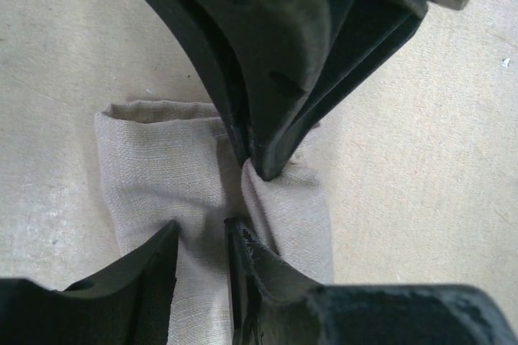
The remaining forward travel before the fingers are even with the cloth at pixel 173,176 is 0.01 m.
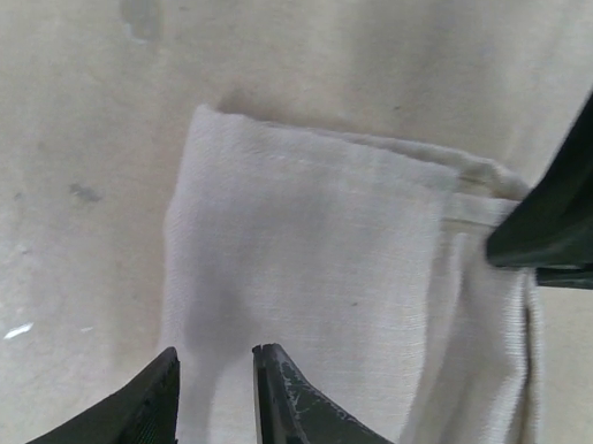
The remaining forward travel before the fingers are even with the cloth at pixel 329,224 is 0.05 m.
